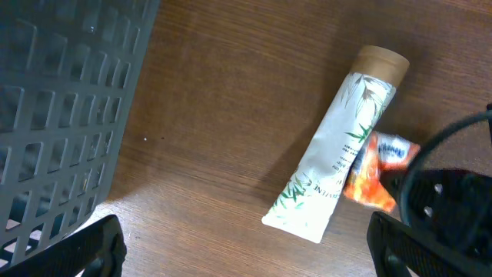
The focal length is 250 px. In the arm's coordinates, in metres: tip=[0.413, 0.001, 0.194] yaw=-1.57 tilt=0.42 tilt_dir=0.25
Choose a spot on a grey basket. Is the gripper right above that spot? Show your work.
Grey basket: at (74, 41)
Where the gripper would land: (264, 159)
Error right in the image ≈ -0.129 m
Error up in the image ≈ 0.096 m
Image right, in the arm's axes = (cos(yaw), sin(yaw)) = (cos(-1.57), sin(-1.57)) = (0.001, -1.000)
Image up, in the arm's axes = (-sin(yaw), cos(yaw)) = (1.000, 0.001)
Move = error right * image right + error up * image up = -0.129 * (0.001, -1.000) + 0.096 * (1.000, 0.001) = (0.096, 0.129) m
Goal = tip + move = (0.413, 0.001) + (0.096, 0.129) = (0.509, 0.130) m
Length of the move = sqrt(0.096^2 + 0.129^2) = 0.161 m
Lined up (within 0.02 m)? 0.161 >= 0.02, so no
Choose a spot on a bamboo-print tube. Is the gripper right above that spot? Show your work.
Bamboo-print tube: at (301, 211)
Where the gripper would land: (264, 159)
Error right in the image ≈ 0.042 m
Error up in the image ≈ -0.050 m
Image right, in the arm's axes = (cos(yaw), sin(yaw)) = (cos(-1.57), sin(-1.57)) = (0.001, -1.000)
Image up, in the arm's axes = (-sin(yaw), cos(yaw)) = (1.000, 0.001)
Move = error right * image right + error up * image up = 0.042 * (0.001, -1.000) + (-0.050) * (1.000, 0.001) = (-0.050, -0.042) m
Goal = tip + move = (0.413, 0.001) + (-0.050, -0.042) = (0.363, -0.041) m
Length of the move = sqrt((-0.050)^2 + (-0.042)^2) = 0.065 m
Lined up (within 0.02 m)? 0.065 >= 0.02, so no
